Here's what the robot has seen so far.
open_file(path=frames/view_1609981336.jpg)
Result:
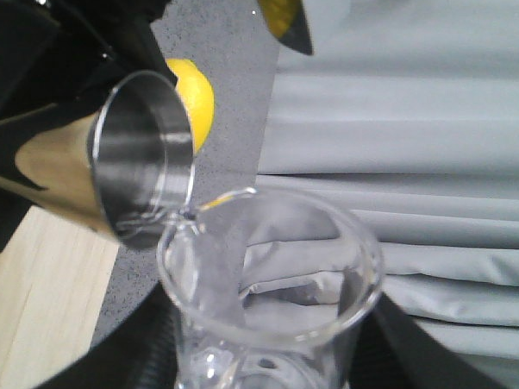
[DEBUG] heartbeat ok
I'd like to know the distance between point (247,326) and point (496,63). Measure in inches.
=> approx. 27.2 in
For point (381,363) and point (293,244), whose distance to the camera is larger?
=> point (293,244)
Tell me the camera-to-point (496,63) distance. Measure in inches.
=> approx. 25.9 in
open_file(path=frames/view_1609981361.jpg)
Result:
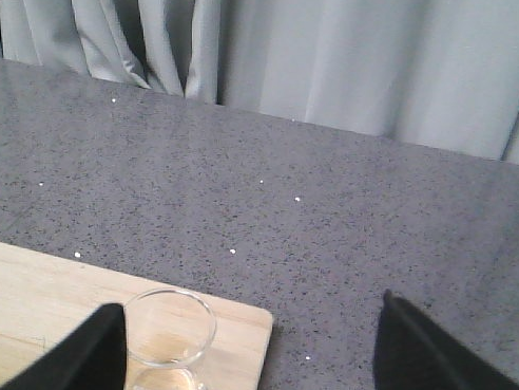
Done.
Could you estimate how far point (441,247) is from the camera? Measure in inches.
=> approx. 18.1 in
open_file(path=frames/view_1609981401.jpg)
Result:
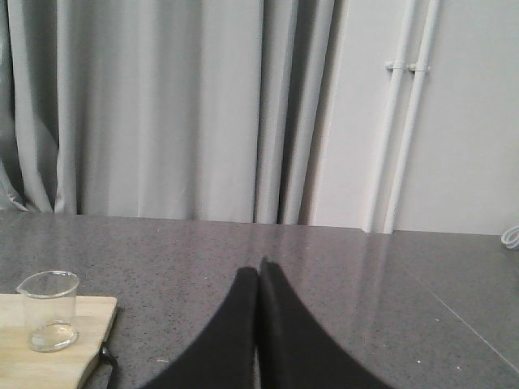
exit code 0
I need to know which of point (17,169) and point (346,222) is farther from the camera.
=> point (346,222)
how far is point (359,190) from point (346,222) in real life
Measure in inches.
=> approx. 3.1 in
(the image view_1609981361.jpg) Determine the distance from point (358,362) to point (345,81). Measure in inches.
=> approx. 13.8 in
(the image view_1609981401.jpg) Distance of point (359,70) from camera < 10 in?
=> no
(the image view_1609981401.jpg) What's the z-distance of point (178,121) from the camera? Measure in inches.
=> approx. 30.0 in
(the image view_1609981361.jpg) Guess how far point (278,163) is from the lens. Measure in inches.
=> approx. 21.4 in
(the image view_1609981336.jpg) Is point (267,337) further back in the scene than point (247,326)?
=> no
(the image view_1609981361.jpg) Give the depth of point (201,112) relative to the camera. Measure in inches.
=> approx. 24.3 in
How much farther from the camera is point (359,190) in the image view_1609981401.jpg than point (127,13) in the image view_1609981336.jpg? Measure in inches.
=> 28.2 in
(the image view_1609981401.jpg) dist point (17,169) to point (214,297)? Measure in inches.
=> approx. 18.7 in
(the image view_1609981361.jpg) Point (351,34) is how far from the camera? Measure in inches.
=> approx. 22.2 in
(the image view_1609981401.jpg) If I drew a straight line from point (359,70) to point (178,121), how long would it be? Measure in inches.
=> approx. 14.4 in
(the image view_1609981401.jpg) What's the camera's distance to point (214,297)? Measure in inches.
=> approx. 21.0 in
